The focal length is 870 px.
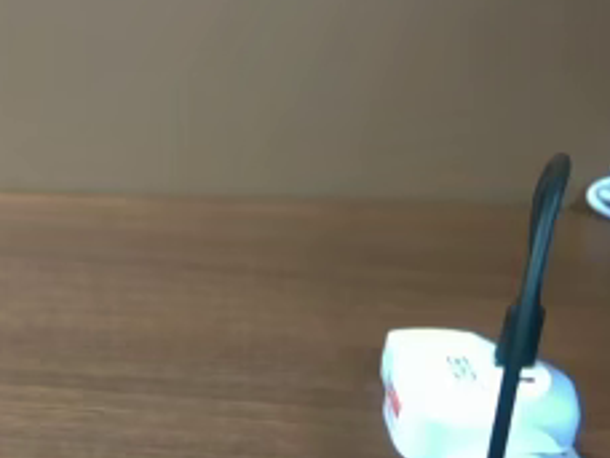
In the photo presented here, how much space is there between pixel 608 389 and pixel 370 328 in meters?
0.119

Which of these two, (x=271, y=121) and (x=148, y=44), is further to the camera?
(x=271, y=121)

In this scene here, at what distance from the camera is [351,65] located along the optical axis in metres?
0.615

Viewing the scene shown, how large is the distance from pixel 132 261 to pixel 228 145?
13.1 centimetres

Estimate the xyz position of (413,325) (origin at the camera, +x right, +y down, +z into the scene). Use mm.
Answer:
(57, 54, 508)

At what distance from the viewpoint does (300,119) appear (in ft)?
2.060

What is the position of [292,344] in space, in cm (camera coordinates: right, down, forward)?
(-0.8, 6.2, 47.4)

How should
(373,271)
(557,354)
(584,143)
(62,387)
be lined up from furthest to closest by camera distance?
1. (584,143)
2. (373,271)
3. (557,354)
4. (62,387)

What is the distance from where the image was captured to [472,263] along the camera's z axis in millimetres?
586

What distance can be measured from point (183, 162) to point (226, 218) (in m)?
0.055

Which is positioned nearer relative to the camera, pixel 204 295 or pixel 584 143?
pixel 204 295

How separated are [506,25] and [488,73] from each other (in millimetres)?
34

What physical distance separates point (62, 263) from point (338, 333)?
17.3 cm

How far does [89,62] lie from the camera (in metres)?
0.584

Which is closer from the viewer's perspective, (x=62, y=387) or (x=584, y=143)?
(x=62, y=387)

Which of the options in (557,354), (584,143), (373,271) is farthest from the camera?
(584,143)

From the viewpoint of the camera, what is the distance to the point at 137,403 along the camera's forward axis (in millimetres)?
410

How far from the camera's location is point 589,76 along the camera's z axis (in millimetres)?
647

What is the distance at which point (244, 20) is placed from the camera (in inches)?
23.18

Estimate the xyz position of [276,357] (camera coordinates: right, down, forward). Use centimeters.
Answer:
(-1.6, 6.7, 46.2)

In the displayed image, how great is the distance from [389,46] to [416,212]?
11.9 cm

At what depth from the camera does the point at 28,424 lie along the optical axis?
0.383 metres

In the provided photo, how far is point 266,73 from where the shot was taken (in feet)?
1.995
